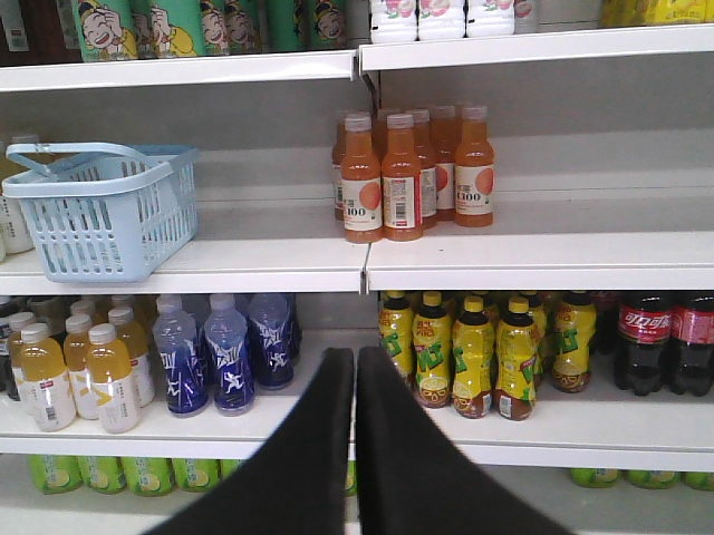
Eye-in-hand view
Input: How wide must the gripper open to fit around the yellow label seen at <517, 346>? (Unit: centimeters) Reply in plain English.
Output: A gripper closing on the yellow label seen at <517, 346> needs an opening of about 5.4 cm.
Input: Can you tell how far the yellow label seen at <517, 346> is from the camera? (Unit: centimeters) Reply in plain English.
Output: From the lens, the yellow label seen at <517, 346> is about 86.5 cm away.
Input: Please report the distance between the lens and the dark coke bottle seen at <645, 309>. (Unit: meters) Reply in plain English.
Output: From where the picture was taken, the dark coke bottle seen at <645, 309> is about 0.900 m away.
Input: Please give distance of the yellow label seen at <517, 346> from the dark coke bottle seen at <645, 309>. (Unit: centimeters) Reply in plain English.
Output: The Euclidean distance from the yellow label seen at <517, 346> to the dark coke bottle seen at <645, 309> measures 22.7 cm.
